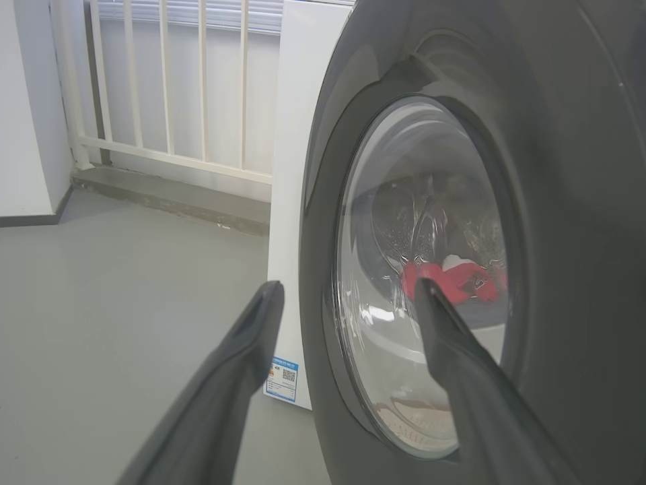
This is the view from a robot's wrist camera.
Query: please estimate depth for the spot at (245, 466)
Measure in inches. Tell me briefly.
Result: Relative to the camera, the spot at (245, 466) sits at a depth of 21.9 inches.
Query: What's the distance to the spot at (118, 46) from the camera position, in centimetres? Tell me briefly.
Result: The camera is separated from the spot at (118, 46) by 140.3 centimetres.
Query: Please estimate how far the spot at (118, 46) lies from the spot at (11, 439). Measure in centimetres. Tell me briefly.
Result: Straight-line distance, the spot at (118, 46) to the spot at (11, 439): 144.5 centimetres.
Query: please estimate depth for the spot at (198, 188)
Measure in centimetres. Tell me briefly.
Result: The spot at (198, 188) sits 158.7 centimetres from the camera.
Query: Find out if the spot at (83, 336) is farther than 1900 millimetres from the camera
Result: No.
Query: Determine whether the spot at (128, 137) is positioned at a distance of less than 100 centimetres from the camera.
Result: No.
